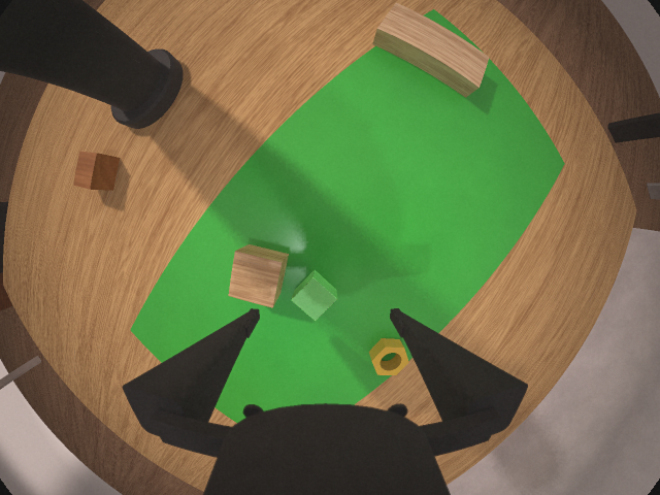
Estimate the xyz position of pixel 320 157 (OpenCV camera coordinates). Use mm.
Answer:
(-8, -75, 200)

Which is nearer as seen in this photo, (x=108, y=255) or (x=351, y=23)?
(x=351, y=23)

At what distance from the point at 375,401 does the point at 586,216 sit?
0.37m

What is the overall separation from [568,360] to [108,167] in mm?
687

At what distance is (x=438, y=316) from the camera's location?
0.22 metres

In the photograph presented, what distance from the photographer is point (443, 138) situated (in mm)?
199

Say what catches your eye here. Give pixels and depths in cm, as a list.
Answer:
- nut (392, 363): 22.1 cm
- cube (258, 274): 17.6 cm
- block (315, 295): 19.0 cm

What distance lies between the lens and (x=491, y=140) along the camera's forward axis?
19.9 cm

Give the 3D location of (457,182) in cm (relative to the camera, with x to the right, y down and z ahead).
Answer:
(11.7, -6.0, 20.5)

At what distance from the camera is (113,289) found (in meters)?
0.21

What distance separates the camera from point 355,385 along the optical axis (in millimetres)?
232

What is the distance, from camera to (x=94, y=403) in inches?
9.65

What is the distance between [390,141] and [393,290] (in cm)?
13.1

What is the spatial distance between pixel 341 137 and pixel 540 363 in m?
0.40

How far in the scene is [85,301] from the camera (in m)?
0.22

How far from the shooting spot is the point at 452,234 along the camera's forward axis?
21.2cm
